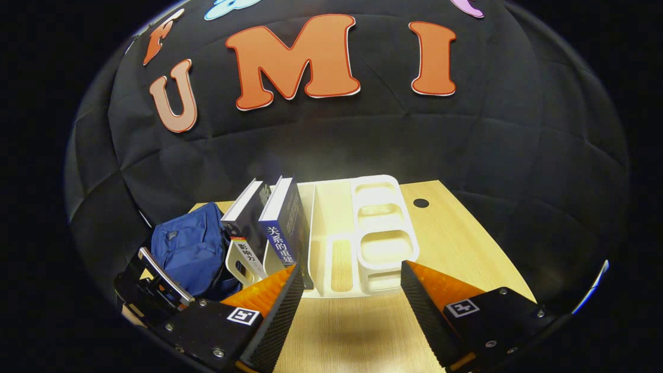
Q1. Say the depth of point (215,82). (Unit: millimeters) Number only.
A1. 401

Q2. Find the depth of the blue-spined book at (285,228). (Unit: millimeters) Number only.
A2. 275

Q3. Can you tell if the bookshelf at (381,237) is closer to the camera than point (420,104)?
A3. Yes

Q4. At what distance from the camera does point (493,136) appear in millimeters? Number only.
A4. 507

